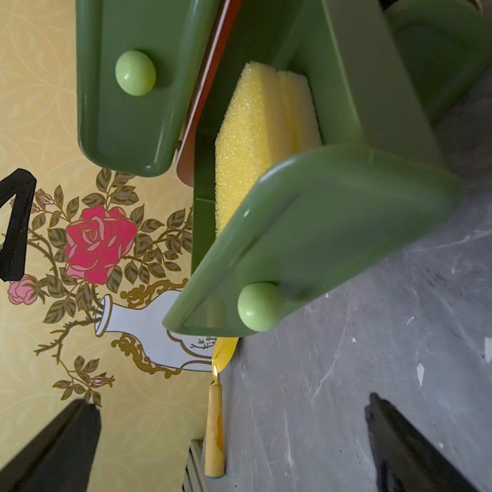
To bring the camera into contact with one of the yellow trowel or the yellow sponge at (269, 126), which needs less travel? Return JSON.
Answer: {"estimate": "the yellow sponge"}
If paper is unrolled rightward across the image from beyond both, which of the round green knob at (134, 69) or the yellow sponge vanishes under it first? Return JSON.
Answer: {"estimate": "the round green knob"}
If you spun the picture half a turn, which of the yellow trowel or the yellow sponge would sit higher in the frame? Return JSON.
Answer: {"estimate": "the yellow trowel"}
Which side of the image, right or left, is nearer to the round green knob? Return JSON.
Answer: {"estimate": "left"}
